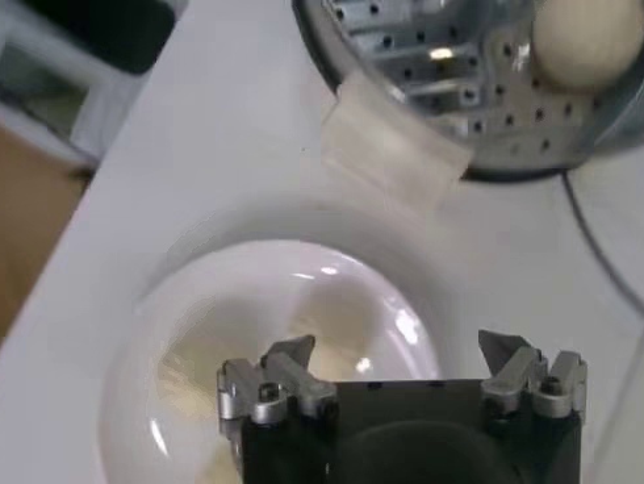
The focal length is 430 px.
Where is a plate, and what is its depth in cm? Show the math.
Position in the image: (185, 329)
Endpoints: (100, 432), (388, 280)
Apparent size = √((388 - 100)² + (432 - 280)²) = 326 px
Actual size ≈ 29.3 cm
Depth = focal length × actual size / apparent size = 430 × 29.3 / 326 = 38.6 cm
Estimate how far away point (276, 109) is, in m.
0.433
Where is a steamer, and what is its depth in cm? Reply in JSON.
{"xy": [490, 120], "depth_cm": 31.1}
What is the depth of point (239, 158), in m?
0.426
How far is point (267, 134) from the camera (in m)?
0.431
